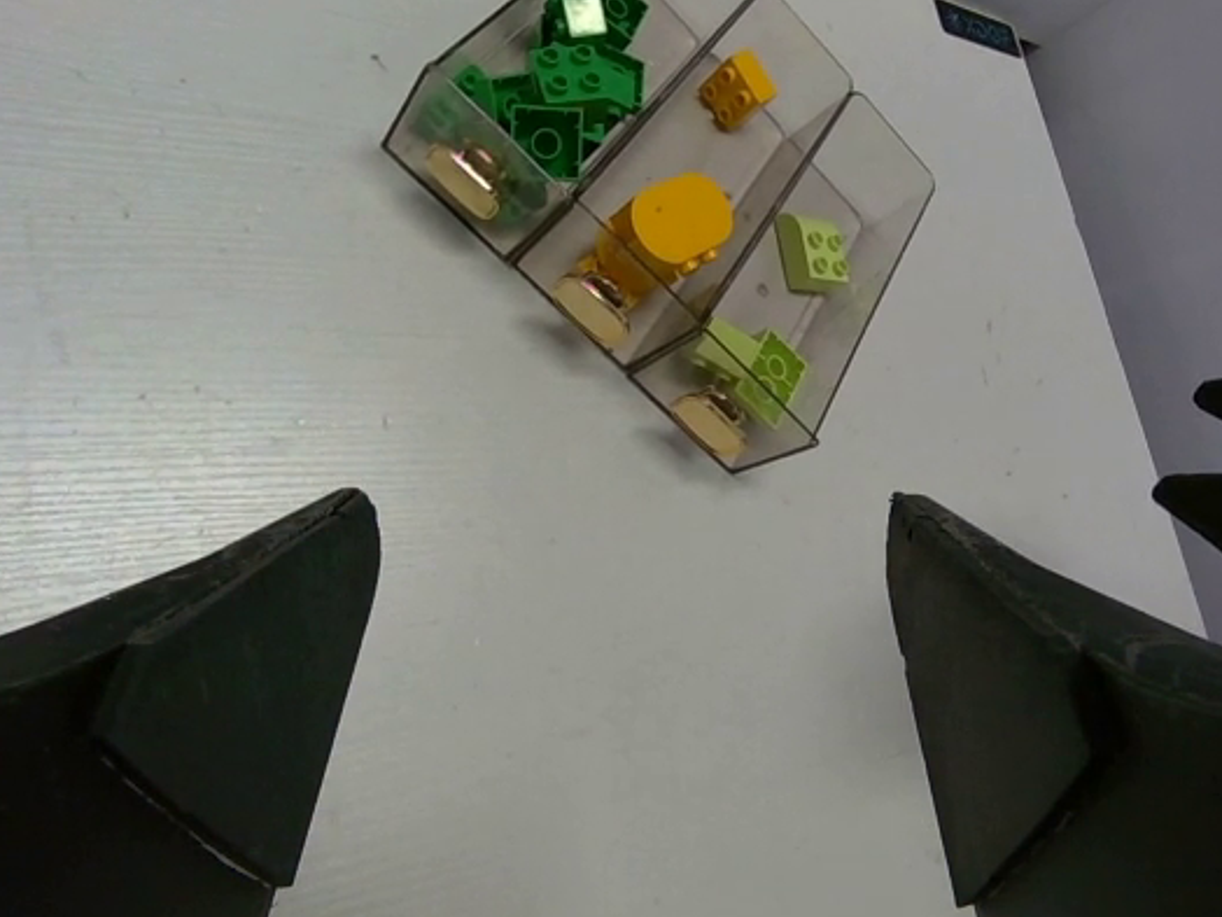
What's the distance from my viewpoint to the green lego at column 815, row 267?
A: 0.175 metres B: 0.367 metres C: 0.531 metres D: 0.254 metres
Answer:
C
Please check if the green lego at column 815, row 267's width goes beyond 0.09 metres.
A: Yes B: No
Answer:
B
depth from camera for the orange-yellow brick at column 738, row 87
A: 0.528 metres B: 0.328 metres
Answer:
A
